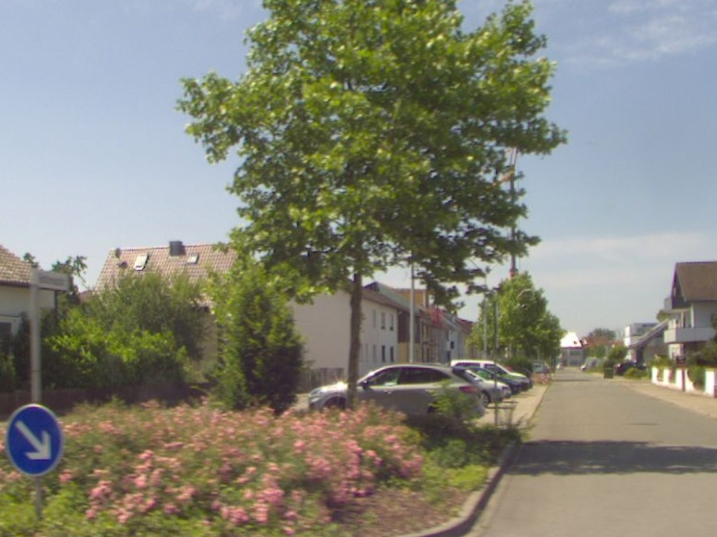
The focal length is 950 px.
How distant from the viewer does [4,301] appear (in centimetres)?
3207

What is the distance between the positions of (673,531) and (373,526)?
3047 mm

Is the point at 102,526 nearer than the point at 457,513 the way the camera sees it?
Yes

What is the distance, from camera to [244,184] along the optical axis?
60.7ft

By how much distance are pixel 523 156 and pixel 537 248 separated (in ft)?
6.70

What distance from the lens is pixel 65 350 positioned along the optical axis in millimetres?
31532

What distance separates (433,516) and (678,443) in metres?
12.7

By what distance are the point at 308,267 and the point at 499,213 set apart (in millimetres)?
3501

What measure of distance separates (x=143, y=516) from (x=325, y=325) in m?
62.2

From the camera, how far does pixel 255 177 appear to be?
61.2 feet

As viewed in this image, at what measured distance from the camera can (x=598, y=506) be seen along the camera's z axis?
11399mm

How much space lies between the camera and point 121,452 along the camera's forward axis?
29.8 feet

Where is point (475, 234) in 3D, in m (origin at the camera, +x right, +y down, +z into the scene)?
(2.21, -0.61, 18.96)

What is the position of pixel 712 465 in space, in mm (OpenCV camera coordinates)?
(5800, 3156, 16197)

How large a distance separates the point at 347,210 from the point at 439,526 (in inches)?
298

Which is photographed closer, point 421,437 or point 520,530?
point 520,530

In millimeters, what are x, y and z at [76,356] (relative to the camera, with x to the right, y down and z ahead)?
(-9687, 2875, 31591)

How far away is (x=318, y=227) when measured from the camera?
16.7m

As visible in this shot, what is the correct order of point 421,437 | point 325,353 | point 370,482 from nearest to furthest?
point 370,482
point 421,437
point 325,353

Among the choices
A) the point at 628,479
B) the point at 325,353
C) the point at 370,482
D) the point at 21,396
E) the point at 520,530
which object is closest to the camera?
the point at 520,530

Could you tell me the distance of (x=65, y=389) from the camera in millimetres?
31333

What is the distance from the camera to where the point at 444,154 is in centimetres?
1814

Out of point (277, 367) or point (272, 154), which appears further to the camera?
point (272, 154)
